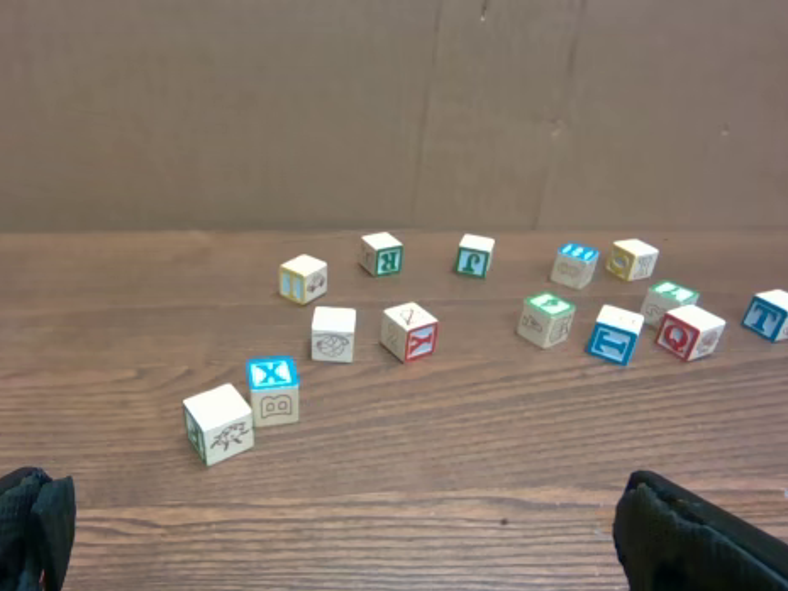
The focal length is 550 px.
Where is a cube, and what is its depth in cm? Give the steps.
Position in the image: (216, 408)
Edge pixels: (207, 391), (231, 456)
Size in the image = sqrt((231 - 207)^2 + (456 - 391)^2) = 69 px
Physical size ≈ 4.0 cm
Distance from the camera = focal length * physical size / size in the image = 550 * 4.0 / 69 = 31.9 cm
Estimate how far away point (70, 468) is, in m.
0.313
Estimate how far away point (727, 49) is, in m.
0.552
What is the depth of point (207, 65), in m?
0.537
